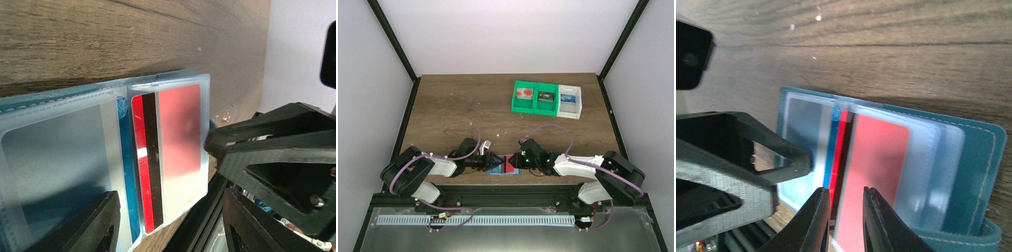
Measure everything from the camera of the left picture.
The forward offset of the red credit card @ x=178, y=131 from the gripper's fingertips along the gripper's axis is 4.4 cm.
